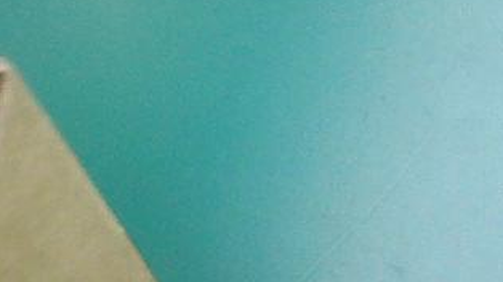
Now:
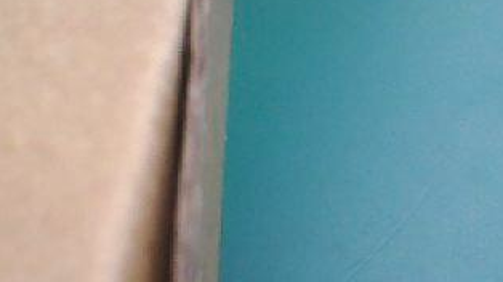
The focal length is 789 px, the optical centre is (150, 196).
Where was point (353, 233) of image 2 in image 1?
[340, 205]
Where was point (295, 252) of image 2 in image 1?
[287, 224]
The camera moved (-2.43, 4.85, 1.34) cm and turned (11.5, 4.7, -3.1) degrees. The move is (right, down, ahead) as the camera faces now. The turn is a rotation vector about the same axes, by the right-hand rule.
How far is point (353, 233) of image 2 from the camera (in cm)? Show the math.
Same point in image 1: (340, 205)
Lens distortion: small
Without the rotation = (340, 205) rotated by (-11.5, -4.7, 3.1) degrees = (271, 373)
Parallax in y = 373 - 233 = 140 px
Pixels from centre = 373 - 196 = 177 px
Depth = (focal length × move down - pixels from centre × move ahead) / parallax = (789 × 4.85 - 177 × 1.34) / 140 = (3826.65 - 237.18) / 140 = 3589.47 / 140 = 25.6 cm
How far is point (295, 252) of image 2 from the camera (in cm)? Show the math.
Same point in image 1: (287, 224)
Lens distortion: small
Without the rotation = (287, 224) rotated by (-11.5, -4.7, 3.1) degrees = (218, 391)
Parallax in y = 391 - 252 = 139 px
Pixels from centre = 391 - 196 = 195 px
Depth = (focal length × move down - pixels from centre × move ahead) / parallax = (789 × 4.85 - 195 × 1.34) / 139 = (3826.65 - 261.3) / 139 = 3565.35 / 139 = 25.6 cm
